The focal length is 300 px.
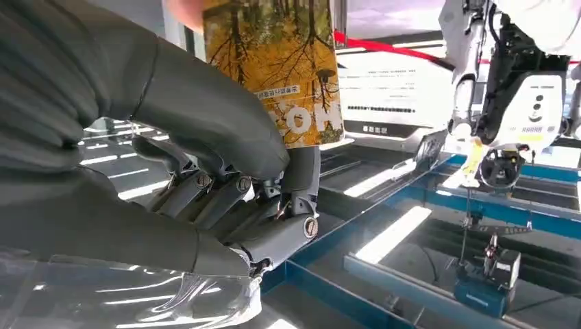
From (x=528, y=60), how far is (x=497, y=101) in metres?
0.22

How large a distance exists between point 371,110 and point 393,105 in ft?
2.08

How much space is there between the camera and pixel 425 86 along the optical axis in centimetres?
685.3

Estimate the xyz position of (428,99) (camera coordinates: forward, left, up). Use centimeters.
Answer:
(687.1, -321.2, 156.4)

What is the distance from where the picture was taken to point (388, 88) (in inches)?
292.44

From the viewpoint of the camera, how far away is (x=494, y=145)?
5.102 ft

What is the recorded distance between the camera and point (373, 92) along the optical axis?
771.0 cm

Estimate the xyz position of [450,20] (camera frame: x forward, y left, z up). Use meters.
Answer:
(2.779, -1.514, 1.389)

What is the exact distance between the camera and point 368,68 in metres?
7.66

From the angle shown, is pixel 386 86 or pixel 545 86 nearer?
pixel 545 86

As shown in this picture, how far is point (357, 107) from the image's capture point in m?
8.13

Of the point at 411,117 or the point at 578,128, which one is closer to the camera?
the point at 578,128

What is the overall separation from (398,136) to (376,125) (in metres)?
0.65

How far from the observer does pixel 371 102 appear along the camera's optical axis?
7.83m

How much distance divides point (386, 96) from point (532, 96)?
6370 millimetres

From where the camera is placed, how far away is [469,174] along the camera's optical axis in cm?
170.8

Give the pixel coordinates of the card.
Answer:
(281,76)

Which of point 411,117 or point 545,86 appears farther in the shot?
point 411,117
